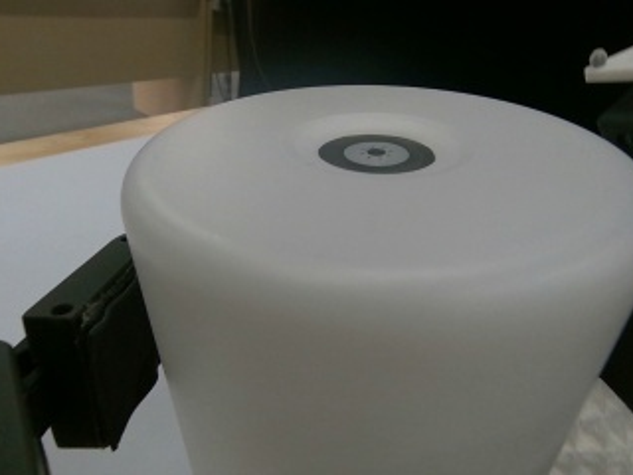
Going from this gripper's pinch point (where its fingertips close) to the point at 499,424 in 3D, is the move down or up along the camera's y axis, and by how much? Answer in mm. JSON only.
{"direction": "down", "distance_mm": 22}

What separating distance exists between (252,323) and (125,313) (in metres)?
0.039

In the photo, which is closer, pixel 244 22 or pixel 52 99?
pixel 244 22

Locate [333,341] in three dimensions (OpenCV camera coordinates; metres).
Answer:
(0.002, 0.011, 0.046)

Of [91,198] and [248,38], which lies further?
[248,38]

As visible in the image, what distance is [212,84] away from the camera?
1.886m

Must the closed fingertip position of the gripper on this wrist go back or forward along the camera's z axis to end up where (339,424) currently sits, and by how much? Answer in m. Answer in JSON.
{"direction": "back", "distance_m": 0.059}

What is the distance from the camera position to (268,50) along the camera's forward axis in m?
1.352

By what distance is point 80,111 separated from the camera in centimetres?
187.9

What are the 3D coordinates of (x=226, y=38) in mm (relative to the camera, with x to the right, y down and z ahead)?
(-382, -843, 1817)

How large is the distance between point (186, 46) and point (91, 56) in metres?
0.386

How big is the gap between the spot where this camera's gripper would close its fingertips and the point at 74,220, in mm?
263

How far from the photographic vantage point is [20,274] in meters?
0.251

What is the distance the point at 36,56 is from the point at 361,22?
107.2 cm

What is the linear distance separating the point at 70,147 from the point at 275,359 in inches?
17.63

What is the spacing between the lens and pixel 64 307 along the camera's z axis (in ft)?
0.228

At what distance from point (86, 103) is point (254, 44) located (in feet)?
3.116

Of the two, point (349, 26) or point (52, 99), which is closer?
point (349, 26)

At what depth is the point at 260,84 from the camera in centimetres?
144.4

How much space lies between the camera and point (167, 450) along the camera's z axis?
0.594ft

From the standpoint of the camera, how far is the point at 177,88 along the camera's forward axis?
1.866 metres

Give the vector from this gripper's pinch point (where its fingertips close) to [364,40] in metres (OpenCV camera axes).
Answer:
(0.096, -0.433, 0.825)

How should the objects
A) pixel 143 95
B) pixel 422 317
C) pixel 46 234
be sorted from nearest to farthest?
1. pixel 422 317
2. pixel 46 234
3. pixel 143 95

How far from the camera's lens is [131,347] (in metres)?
0.078

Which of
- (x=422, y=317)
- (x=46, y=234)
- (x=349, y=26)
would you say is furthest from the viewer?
(x=349, y=26)

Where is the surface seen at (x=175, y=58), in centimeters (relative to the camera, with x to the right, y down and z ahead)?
(-56.9, -72.1, 172.4)

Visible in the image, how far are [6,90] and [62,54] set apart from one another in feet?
0.676
